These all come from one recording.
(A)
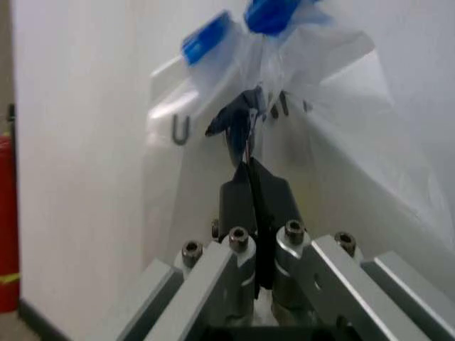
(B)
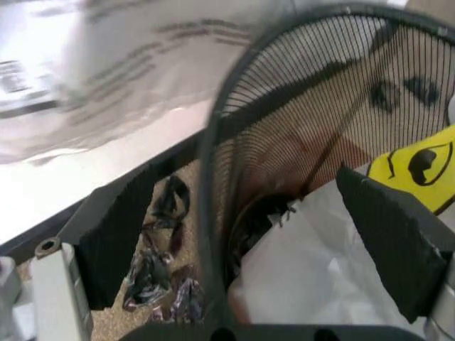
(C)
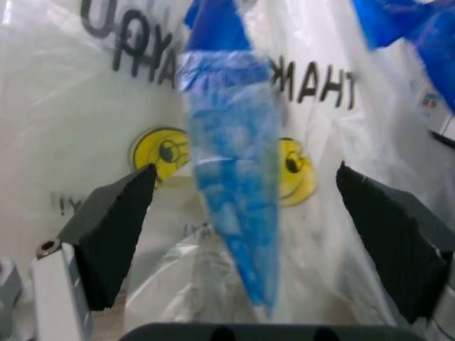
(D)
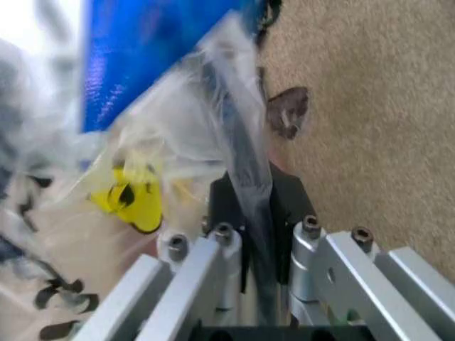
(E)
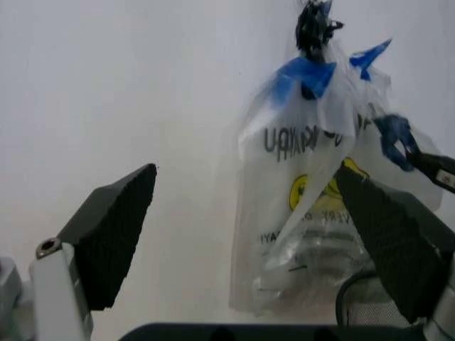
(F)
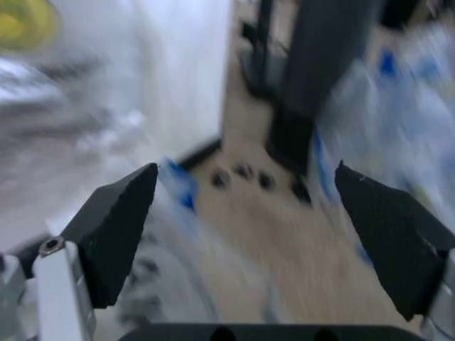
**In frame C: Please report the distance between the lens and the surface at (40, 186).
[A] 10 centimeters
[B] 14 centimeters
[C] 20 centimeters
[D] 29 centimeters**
C

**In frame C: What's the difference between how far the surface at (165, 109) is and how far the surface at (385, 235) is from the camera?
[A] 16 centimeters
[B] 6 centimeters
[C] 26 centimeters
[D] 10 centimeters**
A

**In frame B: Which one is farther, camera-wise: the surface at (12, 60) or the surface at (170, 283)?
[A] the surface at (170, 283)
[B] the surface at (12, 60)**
A

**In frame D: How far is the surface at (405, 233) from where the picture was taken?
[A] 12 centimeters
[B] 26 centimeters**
B

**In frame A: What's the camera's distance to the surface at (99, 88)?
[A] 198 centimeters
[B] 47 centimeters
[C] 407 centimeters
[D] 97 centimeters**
B

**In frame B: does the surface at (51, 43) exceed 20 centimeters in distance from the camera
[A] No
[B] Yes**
A

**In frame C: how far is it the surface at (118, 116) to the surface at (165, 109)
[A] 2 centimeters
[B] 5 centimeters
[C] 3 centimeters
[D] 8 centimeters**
B

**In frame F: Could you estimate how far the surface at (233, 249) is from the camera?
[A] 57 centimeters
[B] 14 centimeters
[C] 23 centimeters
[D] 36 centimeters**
A

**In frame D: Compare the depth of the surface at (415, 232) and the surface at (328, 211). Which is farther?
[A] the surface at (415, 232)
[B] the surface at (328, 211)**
B

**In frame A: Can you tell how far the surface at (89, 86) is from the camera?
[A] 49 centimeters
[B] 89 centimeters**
A

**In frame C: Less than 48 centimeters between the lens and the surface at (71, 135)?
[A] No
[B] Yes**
B

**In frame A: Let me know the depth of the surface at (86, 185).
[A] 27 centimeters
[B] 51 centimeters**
B

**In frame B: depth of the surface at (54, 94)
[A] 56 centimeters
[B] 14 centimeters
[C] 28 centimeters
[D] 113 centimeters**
B

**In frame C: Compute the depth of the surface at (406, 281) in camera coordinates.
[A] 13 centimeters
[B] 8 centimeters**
B

